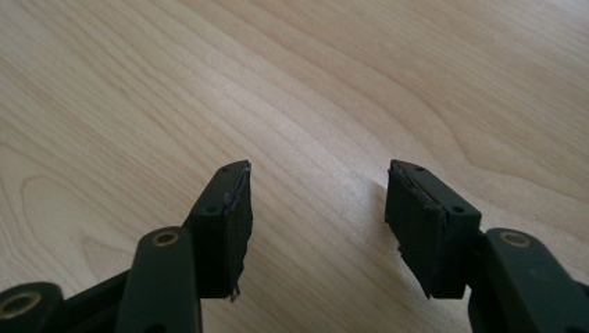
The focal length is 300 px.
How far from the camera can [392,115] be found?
0.127m

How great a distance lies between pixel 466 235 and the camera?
68 millimetres

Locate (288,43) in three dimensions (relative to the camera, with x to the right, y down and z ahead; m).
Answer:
(-0.003, -0.058, 0.142)

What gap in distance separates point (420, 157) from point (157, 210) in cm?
10.9

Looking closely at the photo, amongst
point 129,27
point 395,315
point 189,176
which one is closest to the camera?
point 395,315

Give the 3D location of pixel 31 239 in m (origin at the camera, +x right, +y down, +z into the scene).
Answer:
(-0.110, 0.031, 0.126)

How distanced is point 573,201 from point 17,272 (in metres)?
0.218

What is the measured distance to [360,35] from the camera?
0.140m

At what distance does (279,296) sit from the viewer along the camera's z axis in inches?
4.37

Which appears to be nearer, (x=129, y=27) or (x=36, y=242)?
(x=36, y=242)

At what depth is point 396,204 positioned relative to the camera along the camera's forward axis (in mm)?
88

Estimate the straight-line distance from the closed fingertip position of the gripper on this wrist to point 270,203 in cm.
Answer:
2.2

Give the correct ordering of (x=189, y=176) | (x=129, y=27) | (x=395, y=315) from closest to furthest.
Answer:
(x=395, y=315) < (x=189, y=176) < (x=129, y=27)

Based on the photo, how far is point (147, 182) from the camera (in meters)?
0.129

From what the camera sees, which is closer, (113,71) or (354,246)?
(354,246)

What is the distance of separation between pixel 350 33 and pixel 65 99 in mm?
140

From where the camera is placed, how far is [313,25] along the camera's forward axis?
0.471ft

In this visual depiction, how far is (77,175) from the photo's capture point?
0.435 feet

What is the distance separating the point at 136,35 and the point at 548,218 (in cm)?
19.7

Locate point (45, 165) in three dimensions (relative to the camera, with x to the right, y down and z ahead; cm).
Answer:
(-11.3, 0.0, 13.6)

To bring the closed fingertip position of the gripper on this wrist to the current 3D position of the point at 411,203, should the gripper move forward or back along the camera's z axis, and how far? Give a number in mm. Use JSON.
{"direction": "back", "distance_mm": 32}

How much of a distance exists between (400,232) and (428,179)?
17 millimetres

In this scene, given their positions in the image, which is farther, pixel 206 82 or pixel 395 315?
pixel 206 82

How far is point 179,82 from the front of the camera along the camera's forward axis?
0.141 m

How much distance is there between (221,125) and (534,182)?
0.417 feet

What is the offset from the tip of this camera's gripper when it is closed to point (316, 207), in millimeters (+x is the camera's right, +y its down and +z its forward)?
(0, 10, 7)

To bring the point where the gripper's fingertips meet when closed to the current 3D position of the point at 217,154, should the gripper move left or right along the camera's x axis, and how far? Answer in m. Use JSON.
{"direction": "left", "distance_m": 0.042}
